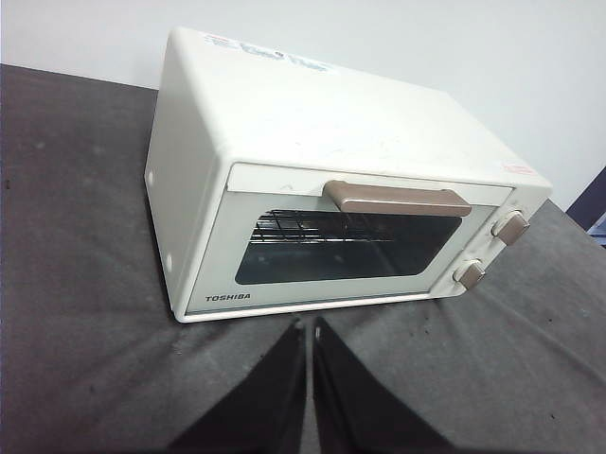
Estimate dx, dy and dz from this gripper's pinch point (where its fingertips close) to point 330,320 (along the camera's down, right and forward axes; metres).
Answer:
(0.074, 0.022, 0.356)

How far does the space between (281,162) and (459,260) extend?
29.0 cm

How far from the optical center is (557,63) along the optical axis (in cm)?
106.8

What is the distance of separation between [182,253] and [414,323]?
30.8 centimetres

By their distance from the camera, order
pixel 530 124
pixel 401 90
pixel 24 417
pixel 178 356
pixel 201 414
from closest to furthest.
pixel 24 417 < pixel 201 414 < pixel 178 356 < pixel 401 90 < pixel 530 124

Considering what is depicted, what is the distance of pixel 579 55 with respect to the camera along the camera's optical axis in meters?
1.077

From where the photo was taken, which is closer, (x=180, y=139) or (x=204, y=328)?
(x=180, y=139)

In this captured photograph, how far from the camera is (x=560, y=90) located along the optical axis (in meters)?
1.147

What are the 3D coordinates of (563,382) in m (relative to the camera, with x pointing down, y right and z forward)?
(0.198, 0.322, 0.549)

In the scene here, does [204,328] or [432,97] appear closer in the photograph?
[204,328]

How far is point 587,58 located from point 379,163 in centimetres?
107.4

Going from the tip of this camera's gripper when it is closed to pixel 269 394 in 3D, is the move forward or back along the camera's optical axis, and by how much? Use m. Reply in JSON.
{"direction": "back", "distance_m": 0.044}

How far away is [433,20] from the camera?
83.4 centimetres

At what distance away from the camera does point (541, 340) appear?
600 mm

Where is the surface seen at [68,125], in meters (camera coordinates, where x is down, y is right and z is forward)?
(-0.136, -0.320, 0.573)

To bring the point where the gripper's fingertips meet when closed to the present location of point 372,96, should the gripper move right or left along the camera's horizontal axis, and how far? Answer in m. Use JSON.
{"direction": "right", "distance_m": 0.065}

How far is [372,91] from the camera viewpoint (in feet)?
1.531

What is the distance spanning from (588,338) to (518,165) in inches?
14.18

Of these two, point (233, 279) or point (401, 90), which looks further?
point (401, 90)

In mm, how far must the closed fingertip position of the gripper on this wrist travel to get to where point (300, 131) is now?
229

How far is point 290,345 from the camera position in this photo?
3.91 inches

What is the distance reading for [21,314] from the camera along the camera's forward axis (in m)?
0.357

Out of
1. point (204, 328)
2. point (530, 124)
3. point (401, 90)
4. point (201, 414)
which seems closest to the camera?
point (201, 414)

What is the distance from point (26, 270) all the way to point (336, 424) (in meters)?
0.407

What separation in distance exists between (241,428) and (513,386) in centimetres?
53.0

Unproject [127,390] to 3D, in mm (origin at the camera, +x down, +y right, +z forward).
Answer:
(129, -145, 343)

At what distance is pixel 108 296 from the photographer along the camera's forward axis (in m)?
0.400
